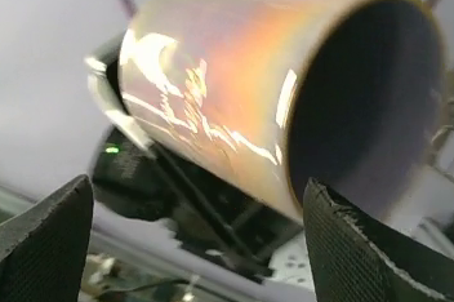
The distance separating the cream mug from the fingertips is 4.0 cm.
